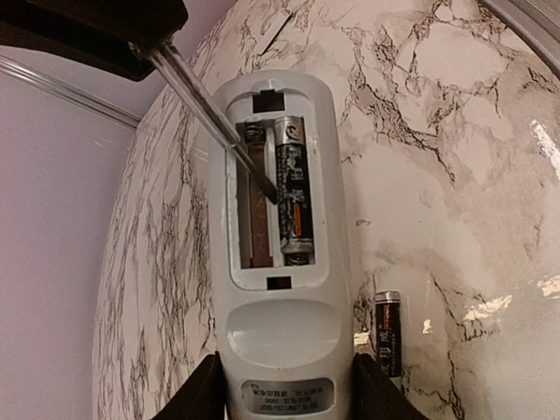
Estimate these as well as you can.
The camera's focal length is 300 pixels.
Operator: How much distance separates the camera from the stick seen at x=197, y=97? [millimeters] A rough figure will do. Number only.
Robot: 74
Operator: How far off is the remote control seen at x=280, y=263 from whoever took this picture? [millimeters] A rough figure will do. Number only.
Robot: 84
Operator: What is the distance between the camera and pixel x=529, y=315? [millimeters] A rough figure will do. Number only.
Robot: 70
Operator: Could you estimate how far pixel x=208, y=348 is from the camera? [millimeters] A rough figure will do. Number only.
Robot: 188
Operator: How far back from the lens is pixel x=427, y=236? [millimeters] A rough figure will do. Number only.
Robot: 108
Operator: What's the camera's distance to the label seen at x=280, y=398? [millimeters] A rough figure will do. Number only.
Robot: 75
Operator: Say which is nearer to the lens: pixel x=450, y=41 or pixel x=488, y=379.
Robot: pixel x=488, y=379
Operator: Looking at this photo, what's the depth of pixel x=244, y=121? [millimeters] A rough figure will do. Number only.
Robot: 90
